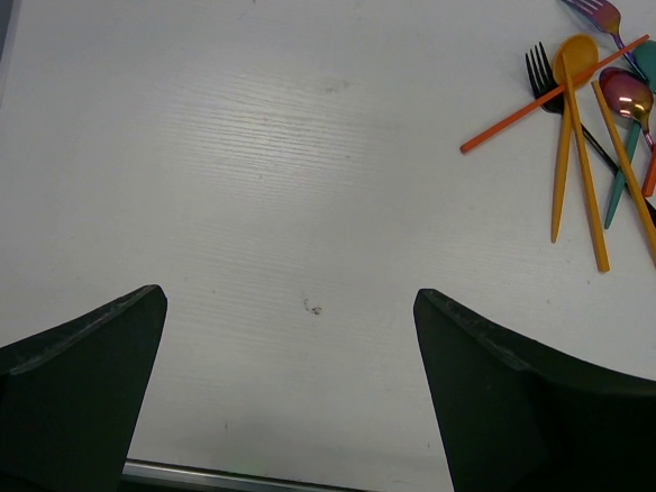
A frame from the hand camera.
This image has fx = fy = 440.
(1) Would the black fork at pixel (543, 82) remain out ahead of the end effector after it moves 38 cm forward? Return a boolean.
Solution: False
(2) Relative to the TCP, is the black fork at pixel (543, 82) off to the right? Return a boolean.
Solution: True
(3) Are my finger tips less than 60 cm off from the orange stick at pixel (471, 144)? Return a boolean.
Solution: True
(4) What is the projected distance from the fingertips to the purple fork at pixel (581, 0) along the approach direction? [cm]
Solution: 32 cm
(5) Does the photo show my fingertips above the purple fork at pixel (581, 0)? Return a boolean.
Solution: False
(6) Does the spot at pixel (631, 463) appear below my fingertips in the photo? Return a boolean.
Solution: True
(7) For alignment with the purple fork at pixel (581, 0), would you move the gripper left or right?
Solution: Right
